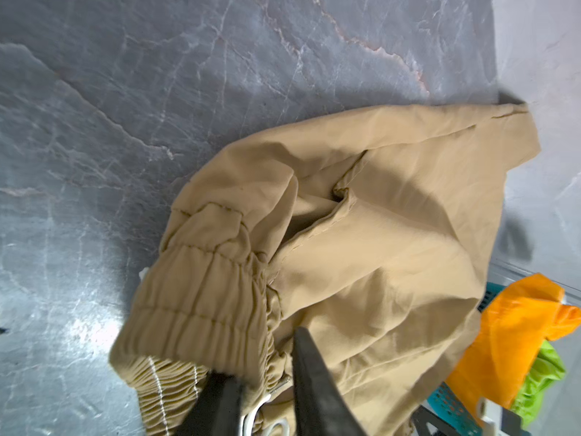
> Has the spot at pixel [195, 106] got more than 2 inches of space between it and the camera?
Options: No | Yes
Yes
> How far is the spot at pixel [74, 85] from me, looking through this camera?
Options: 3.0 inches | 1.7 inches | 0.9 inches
3.0 inches
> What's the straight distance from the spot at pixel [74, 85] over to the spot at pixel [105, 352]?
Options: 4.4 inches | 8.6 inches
4.4 inches
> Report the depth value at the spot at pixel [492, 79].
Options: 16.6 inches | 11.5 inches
11.5 inches
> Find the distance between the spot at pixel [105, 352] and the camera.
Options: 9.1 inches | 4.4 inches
4.4 inches
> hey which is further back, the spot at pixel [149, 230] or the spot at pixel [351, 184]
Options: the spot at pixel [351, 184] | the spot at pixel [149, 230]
the spot at pixel [351, 184]
